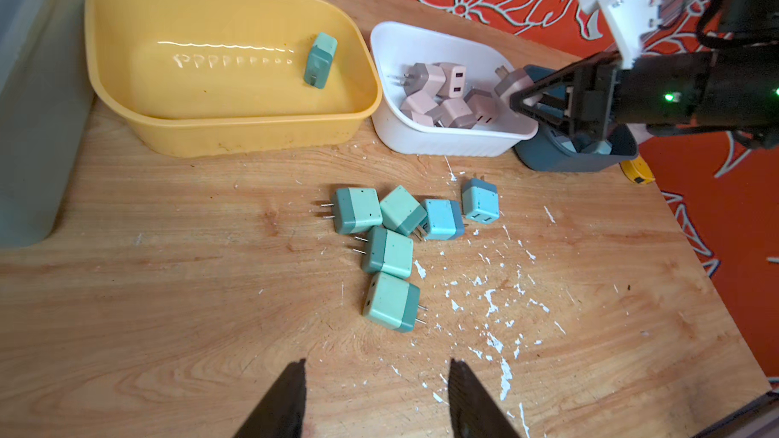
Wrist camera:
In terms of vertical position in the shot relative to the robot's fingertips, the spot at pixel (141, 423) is further down.
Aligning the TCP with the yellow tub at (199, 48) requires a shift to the left.
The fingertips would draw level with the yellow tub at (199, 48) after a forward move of 12 in.
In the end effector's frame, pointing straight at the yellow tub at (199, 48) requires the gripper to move up.
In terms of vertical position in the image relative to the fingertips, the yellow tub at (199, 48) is further up.
